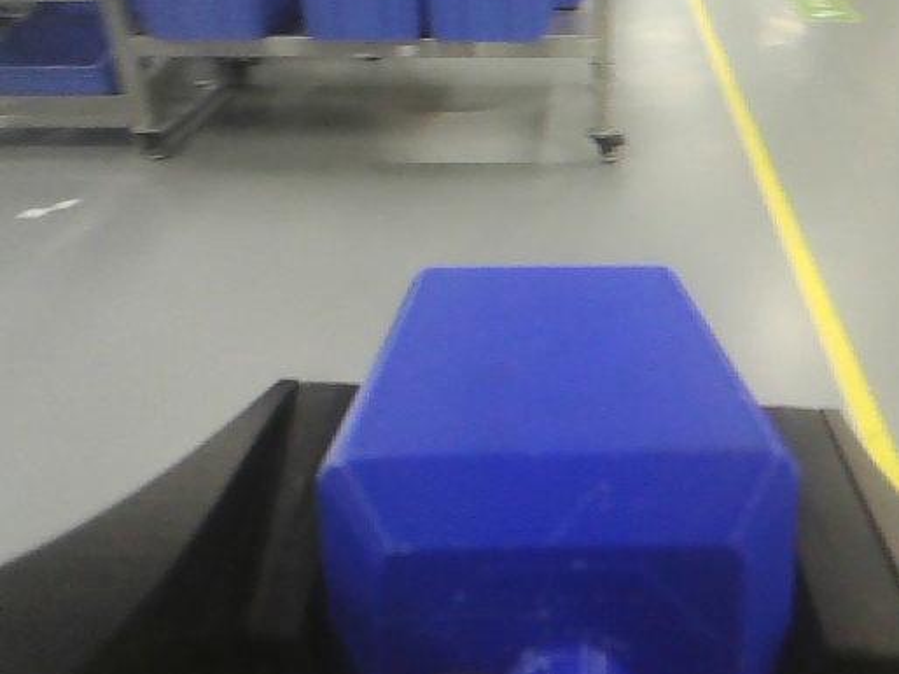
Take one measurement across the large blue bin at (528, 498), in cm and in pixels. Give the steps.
Real size: about 4.3 cm
Opposite edges: (320, 498), (796, 498)
Apparent size = 796 - 320 = 476 px
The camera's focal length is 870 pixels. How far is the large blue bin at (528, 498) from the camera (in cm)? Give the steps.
Distance = focal length * real size / apparent size = 870 * 4.3 / 476 = 7.9 cm
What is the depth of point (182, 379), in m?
1.743
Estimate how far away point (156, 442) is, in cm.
158.3
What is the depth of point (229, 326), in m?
1.905
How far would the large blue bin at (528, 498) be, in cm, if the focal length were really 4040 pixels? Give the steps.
Distance = focal length * real size / apparent size = 4040 * 4.3 / 476 = 36.5 cm
